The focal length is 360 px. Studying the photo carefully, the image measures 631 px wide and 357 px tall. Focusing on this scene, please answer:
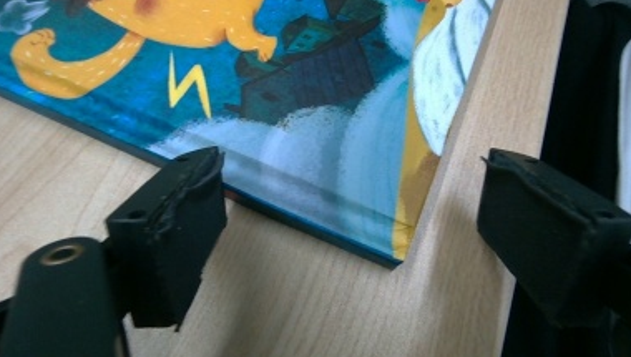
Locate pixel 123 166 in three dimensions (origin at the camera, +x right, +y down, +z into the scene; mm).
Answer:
(-59, -4, 113)

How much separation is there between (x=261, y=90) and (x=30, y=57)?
0.08 m

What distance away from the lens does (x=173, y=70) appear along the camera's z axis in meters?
0.13

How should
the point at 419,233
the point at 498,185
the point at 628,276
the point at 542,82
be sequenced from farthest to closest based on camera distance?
the point at 542,82 > the point at 419,233 > the point at 498,185 > the point at 628,276

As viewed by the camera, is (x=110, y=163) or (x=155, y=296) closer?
(x=155, y=296)

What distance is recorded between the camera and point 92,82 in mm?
123

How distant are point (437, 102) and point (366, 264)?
0.06 m

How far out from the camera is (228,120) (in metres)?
0.12

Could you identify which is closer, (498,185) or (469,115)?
(498,185)

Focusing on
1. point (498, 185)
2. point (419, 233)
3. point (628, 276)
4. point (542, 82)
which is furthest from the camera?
point (542, 82)

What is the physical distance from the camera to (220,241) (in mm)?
98

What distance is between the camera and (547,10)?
146 mm

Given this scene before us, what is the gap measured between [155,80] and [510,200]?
11.4 centimetres

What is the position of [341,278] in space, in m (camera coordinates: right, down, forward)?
(0.007, 0.028, 0.099)

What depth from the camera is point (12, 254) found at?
0.10 meters

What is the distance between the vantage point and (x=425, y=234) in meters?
0.10

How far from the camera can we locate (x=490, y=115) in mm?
123

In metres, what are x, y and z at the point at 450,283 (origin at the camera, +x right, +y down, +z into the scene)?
(0.038, 0.029, 0.099)

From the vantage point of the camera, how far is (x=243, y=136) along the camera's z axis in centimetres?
11.5

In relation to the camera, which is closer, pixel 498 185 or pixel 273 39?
pixel 498 185

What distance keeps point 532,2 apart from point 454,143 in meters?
0.08

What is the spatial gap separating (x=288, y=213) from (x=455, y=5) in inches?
4.33

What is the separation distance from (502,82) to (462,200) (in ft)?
0.17
